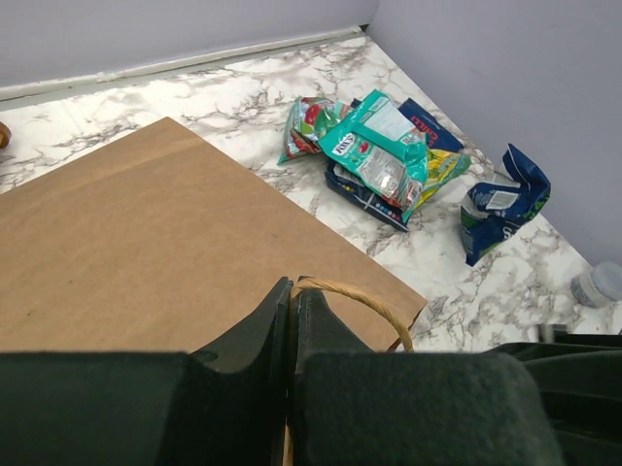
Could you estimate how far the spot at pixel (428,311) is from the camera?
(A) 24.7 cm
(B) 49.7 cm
B
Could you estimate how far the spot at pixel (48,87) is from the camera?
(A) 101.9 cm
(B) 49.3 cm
B
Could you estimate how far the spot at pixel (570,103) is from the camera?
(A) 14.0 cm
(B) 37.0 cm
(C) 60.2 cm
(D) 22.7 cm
C
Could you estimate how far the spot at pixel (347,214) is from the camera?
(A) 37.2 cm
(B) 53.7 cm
B
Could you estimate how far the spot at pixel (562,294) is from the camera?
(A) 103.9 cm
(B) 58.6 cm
B
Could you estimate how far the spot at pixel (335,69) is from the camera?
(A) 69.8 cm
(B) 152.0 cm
A
